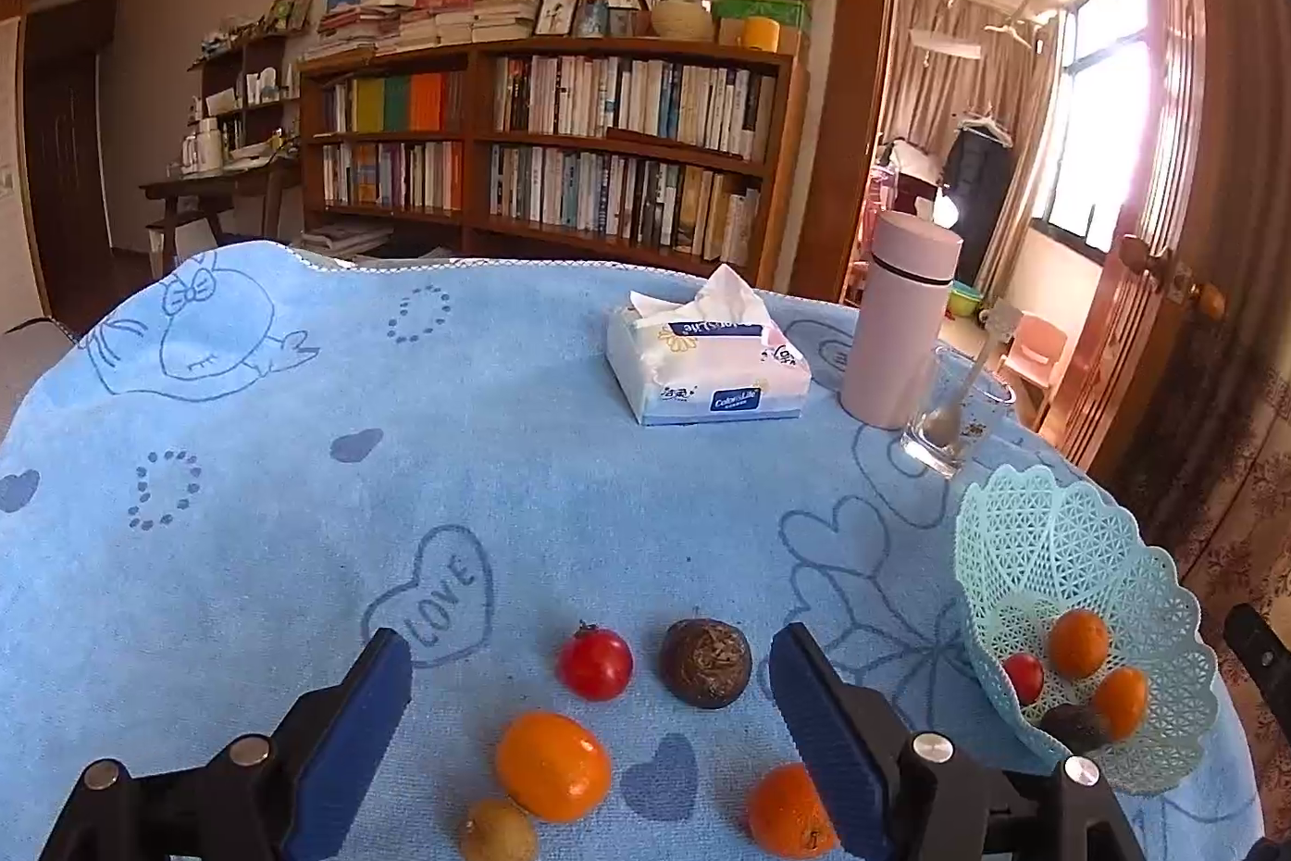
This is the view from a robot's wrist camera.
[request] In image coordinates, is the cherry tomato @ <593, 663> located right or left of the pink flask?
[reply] left
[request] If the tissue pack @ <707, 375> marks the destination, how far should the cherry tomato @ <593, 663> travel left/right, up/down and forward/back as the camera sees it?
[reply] right 7.3 cm, then up 13.7 cm, then forward 14.2 cm
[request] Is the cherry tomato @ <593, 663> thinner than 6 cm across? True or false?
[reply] true
